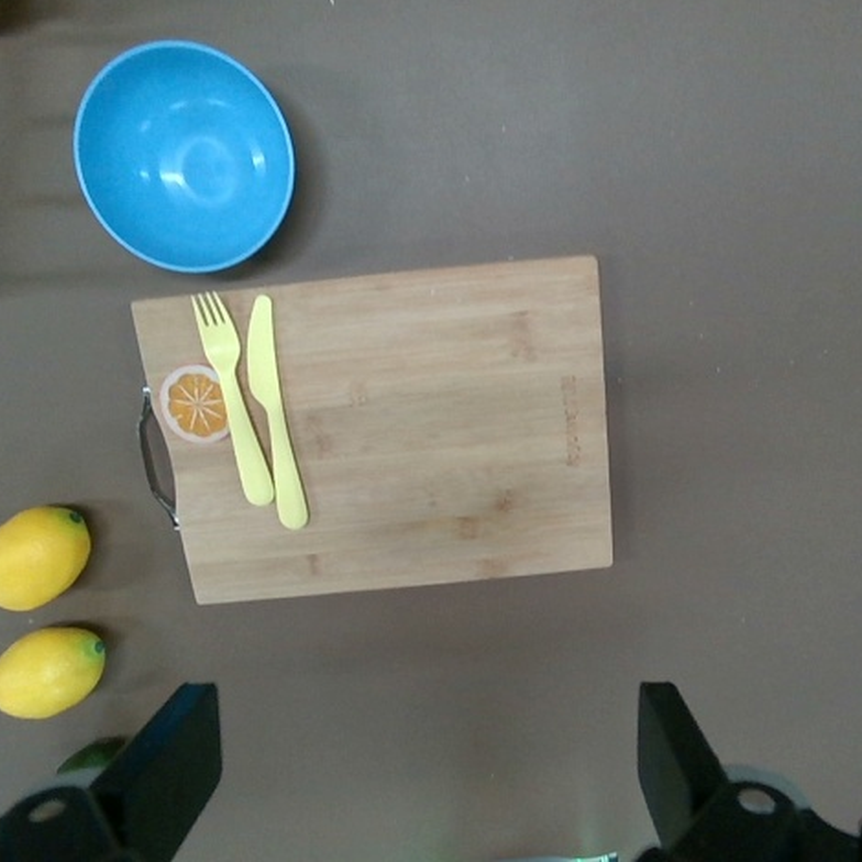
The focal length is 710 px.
Give me the width of the orange at (189, 393), please. (Unit: mm) Number only. 47
